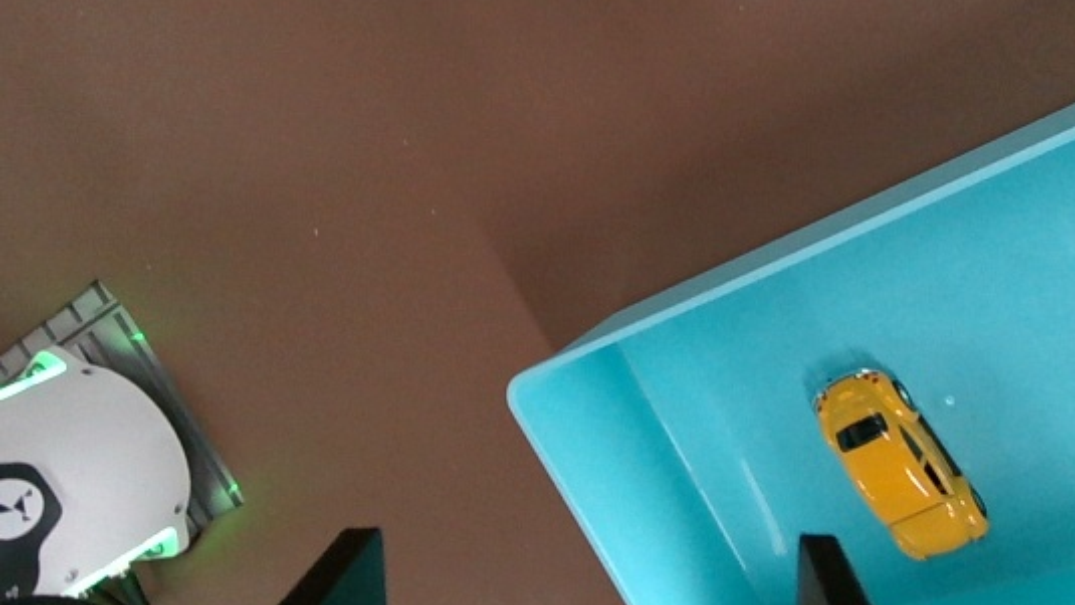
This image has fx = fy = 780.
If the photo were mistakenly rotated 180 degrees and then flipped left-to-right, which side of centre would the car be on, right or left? right
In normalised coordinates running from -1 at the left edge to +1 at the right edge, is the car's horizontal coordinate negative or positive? positive
